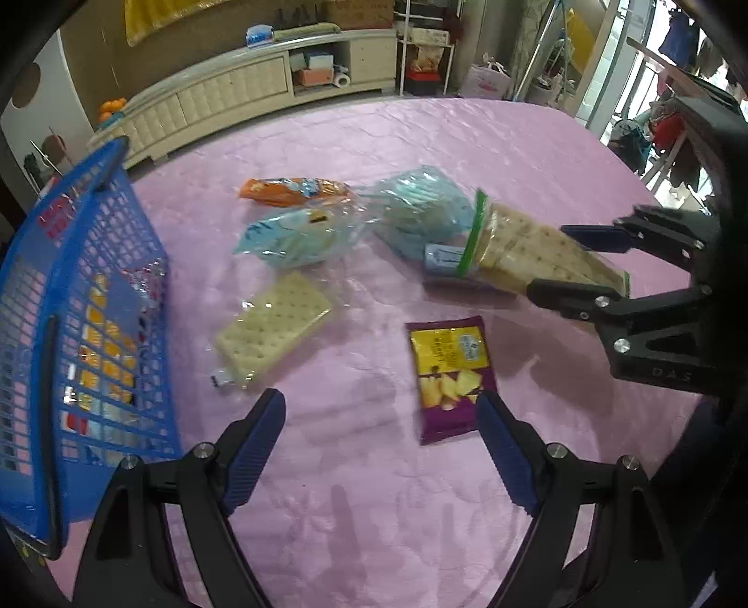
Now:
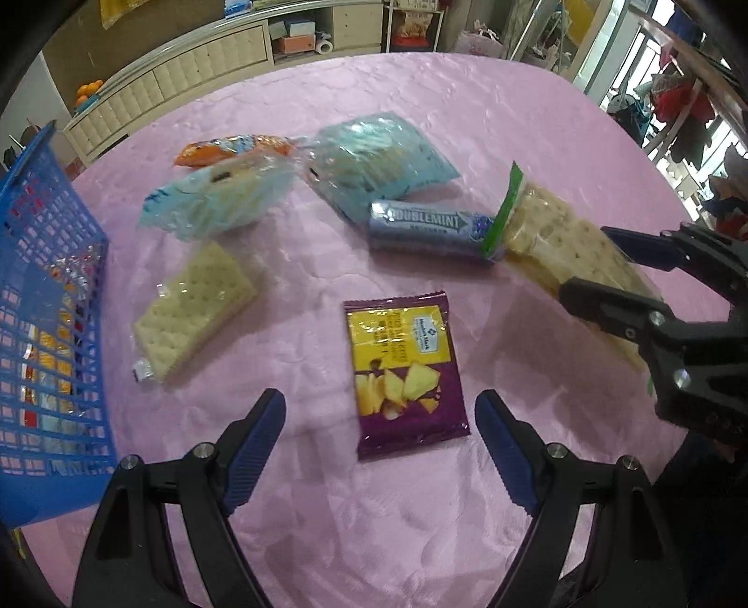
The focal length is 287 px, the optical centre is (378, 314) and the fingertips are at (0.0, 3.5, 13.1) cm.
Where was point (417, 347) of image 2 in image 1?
[464, 357]
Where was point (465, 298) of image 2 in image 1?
[497, 320]
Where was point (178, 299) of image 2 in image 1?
[265, 316]
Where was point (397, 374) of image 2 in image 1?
[451, 377]
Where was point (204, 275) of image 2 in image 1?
[289, 298]
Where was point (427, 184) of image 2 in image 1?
[463, 230]
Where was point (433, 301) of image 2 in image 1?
[473, 323]
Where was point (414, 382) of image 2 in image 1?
[463, 382]
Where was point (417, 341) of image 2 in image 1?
[463, 352]
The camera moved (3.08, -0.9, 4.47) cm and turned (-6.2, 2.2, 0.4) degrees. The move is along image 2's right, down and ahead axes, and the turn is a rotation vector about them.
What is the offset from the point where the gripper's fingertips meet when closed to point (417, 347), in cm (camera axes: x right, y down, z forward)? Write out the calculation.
In image 1: (464, 357)
Lens distortion: too large to triangulate
Depth by eye ≈ 13.8 cm
Right of the camera = (x - centre x) × depth / focal length = (417 - 378) × 13.8 / 287 = 1.9 cm
Down from the camera = (y - centre y) × depth / focal length = (347 - 314) × 13.8 / 287 = 1.6 cm
From the fingertips = (right, down, depth) - fingertips = (1.9, 1.6, 13.8) - (0.0, 3.5, 13.1) = (1.9, -1.9, 0.7) cm
Is that point where the fingertips would close? maybe
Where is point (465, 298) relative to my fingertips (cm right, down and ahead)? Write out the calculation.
In image 1: (497, 320)
Lens distortion: too large to triangulate
Depth by eye ≈ 16.4 cm
Right of the camera ≈ 5.1 cm
Down from the camera ≈ -1.0 cm
From the fingertips = (right, down, depth) - fingertips = (5.1, -1.0, 16.4) - (0.0, 3.5, 13.1) = (5.1, -4.5, 3.3) cm
Is that point where the fingertips would close? no
